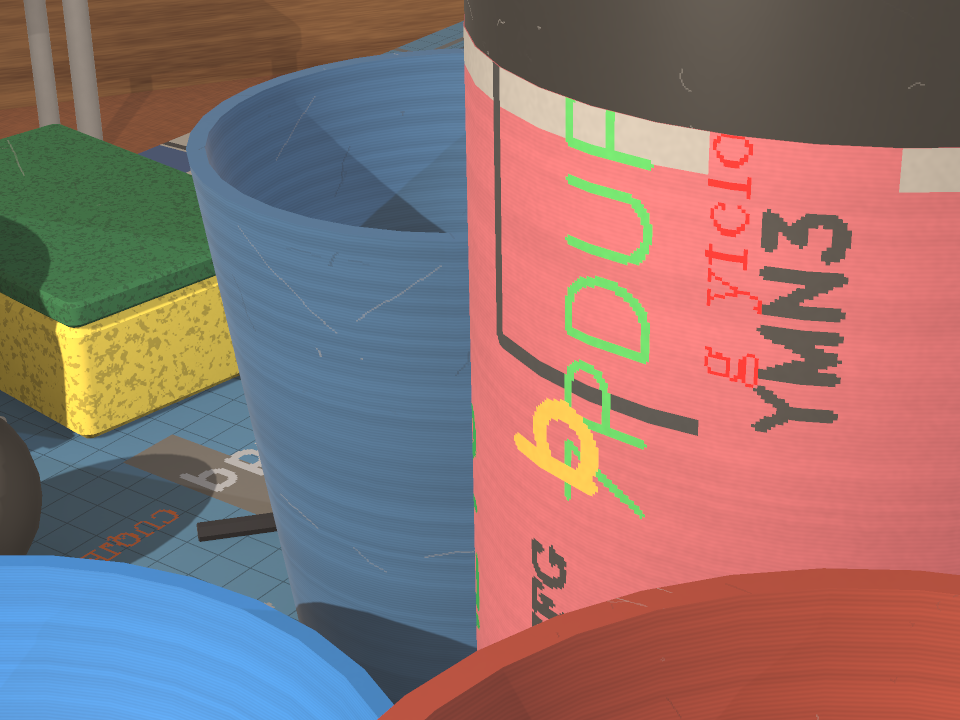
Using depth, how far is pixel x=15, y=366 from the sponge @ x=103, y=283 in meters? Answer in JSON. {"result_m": 0.033}
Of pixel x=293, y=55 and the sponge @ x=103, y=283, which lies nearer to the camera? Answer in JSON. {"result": "sponge @ x=103, y=283"}
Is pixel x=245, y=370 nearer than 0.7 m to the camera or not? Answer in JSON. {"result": true}
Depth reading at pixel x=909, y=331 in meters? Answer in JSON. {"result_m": 0.153}
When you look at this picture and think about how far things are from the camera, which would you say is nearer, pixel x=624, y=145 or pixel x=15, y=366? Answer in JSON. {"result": "pixel x=624, y=145"}
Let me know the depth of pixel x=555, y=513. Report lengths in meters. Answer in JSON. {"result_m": 0.177}
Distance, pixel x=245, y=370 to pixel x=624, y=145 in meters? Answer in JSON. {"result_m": 0.155}
